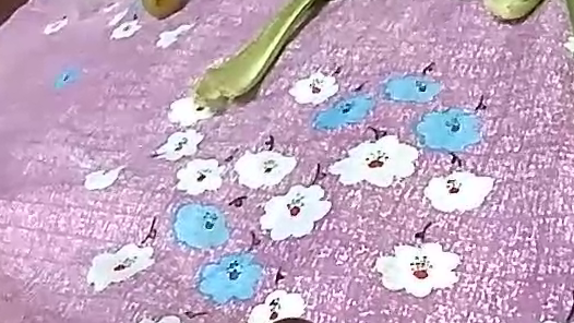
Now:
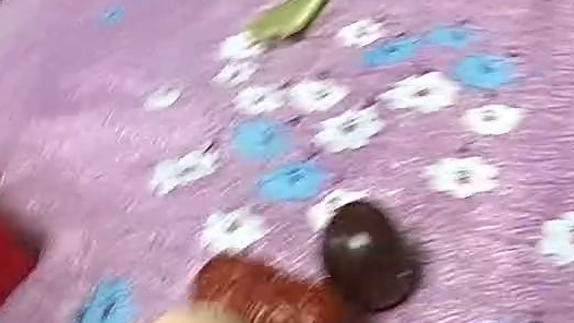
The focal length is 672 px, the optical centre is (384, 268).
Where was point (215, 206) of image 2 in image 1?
[148, 310]
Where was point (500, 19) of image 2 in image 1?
[469, 63]
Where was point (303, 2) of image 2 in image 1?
[255, 56]
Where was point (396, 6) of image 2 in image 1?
[355, 53]
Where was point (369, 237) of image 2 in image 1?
out of view
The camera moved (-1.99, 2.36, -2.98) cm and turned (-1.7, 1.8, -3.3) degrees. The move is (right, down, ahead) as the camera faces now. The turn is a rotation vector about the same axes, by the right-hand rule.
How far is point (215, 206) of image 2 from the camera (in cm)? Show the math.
Same point in image 1: (148, 310)
Lens distortion: too large to triangulate
Estimated depth ≈ 21.8 cm
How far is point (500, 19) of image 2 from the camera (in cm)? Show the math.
Same point in image 1: (469, 63)
Lens distortion: too large to triangulate
Estimated depth ≈ 25.7 cm
